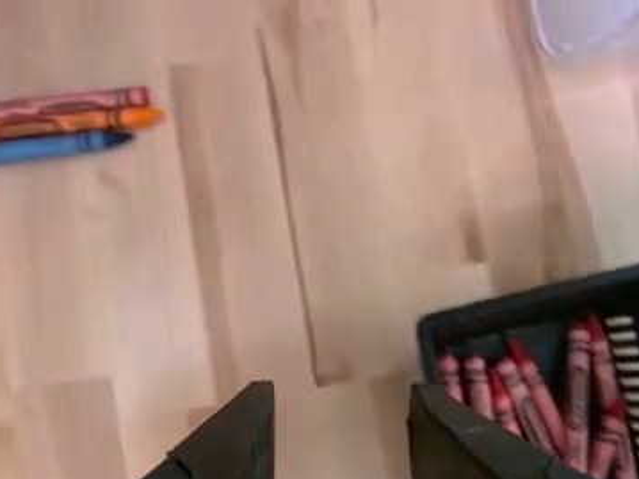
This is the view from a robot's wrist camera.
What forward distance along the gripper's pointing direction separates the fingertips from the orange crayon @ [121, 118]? ~0.171 m.
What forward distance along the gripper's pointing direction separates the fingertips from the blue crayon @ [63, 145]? ~0.165 m.
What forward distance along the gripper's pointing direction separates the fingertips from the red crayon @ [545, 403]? ~0.128 m.
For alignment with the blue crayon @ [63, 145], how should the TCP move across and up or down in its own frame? 0.113 m to the left / 0.037 m up.
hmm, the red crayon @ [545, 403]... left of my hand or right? Right.
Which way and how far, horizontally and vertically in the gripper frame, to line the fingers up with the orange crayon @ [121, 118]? 0.088 m to the left / 0.048 m up.
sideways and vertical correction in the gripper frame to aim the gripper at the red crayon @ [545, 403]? 0.098 m to the right / 0.069 m down.
